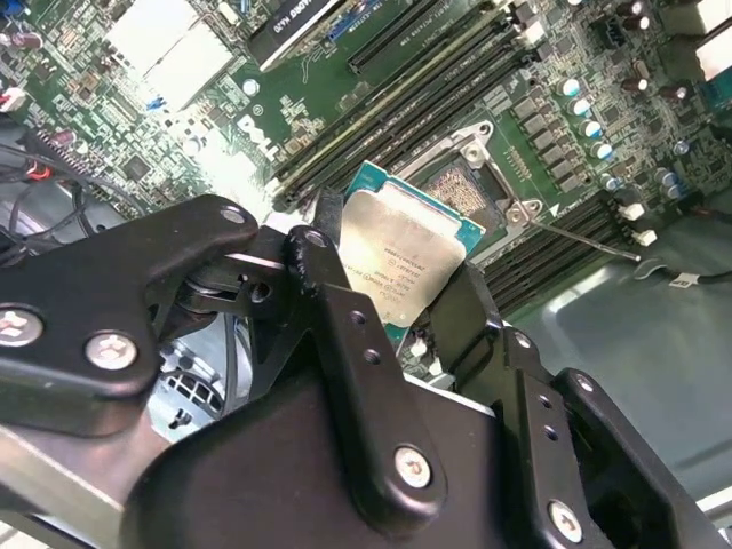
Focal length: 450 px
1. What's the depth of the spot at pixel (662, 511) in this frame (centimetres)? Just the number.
8.5
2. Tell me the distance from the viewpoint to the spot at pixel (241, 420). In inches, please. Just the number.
2.5
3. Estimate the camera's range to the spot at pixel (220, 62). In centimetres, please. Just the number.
21.8
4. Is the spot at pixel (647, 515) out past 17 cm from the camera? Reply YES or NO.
NO
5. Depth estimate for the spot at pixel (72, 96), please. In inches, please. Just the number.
9.1
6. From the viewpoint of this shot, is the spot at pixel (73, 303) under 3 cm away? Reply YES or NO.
NO
